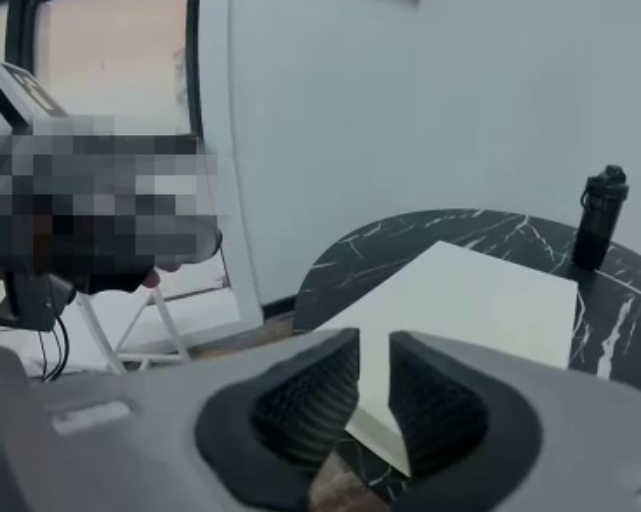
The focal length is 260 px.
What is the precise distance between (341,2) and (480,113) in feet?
2.779

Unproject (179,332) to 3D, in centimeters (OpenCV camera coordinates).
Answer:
(-73.9, 41.7, 135.7)

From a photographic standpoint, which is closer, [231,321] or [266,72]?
[266,72]

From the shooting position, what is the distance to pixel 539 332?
0.234m

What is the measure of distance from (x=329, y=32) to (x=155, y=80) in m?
0.866

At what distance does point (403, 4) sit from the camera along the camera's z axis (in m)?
0.944

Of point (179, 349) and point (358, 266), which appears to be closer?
point (358, 266)

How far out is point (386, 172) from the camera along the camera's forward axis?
135.5 cm

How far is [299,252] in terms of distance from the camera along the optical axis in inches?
54.35

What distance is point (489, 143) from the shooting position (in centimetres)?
90.2

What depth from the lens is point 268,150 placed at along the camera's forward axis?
1.093 meters

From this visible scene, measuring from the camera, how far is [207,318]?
1.442 meters

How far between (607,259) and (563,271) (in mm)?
165

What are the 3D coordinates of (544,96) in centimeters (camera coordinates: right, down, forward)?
(79.7, -54.6, 61.2)

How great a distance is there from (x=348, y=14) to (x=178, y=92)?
2.991 ft

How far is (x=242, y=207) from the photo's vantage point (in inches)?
46.06

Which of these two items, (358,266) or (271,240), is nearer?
(358,266)

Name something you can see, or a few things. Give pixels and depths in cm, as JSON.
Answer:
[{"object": "bottle", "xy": [600, 216], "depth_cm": 33.7}]
